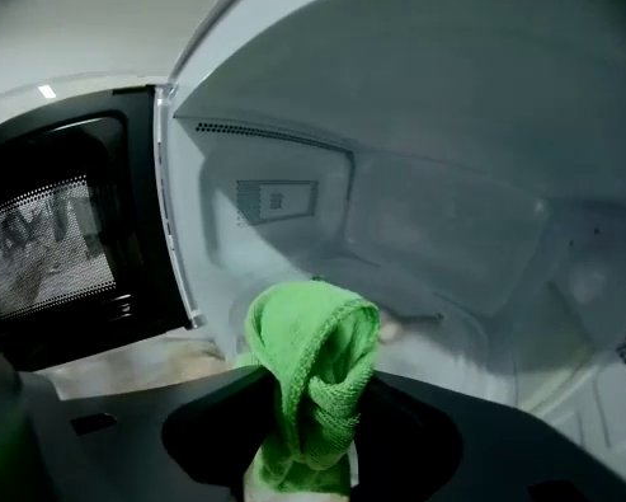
**Question:** Is the bunched green cloth located at (311, 361) farther from the camera than the surface at (216, 268)? True or false?
**Answer:** False.

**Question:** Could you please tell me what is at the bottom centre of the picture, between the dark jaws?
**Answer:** A bunched green cloth

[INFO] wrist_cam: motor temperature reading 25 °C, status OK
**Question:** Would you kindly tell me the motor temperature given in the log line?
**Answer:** 25 °C

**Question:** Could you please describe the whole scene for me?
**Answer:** A dark gripper is holding a bunched green cloth in front of the open, pale interior of what looks like a microwave. The black door, with a mesh window, stands open on the left. Perforated vents can be seen on the inner wall.

